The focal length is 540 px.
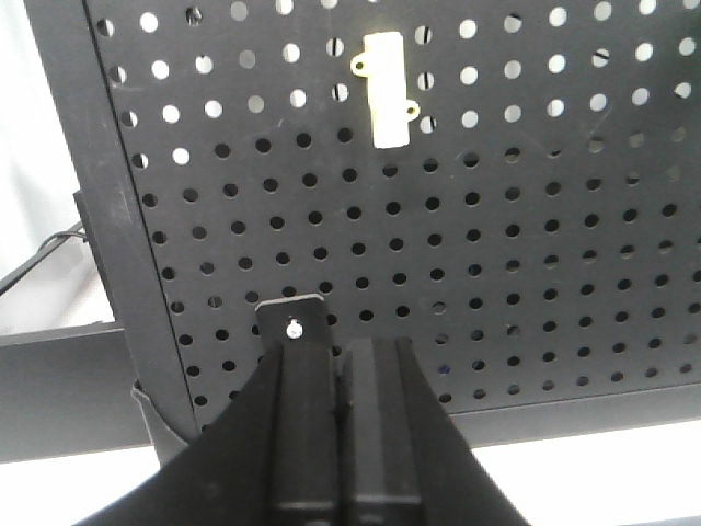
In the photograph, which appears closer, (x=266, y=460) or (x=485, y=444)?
(x=266, y=460)

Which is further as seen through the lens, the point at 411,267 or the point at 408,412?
the point at 411,267

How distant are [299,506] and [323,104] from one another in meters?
0.153

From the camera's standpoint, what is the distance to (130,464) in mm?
285

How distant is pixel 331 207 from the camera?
21.1 cm

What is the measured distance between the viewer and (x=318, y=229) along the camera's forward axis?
0.705 ft

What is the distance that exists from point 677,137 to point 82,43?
0.218 metres

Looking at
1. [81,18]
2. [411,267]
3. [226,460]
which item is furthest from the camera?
[411,267]

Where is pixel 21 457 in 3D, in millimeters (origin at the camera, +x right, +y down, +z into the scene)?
(-167, 114, 286)

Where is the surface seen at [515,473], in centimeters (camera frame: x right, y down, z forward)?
(8.1, 10.6, 24.8)

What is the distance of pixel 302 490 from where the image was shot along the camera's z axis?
7.1 centimetres

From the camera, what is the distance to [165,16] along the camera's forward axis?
0.607 feet

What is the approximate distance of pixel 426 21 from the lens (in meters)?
0.186

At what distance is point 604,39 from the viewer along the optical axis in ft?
0.626

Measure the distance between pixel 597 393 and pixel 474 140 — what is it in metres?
0.136

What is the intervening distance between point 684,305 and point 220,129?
0.207m

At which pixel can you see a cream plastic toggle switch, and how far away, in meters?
(386, 89), 0.187 meters

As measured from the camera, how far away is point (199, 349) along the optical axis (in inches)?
9.17
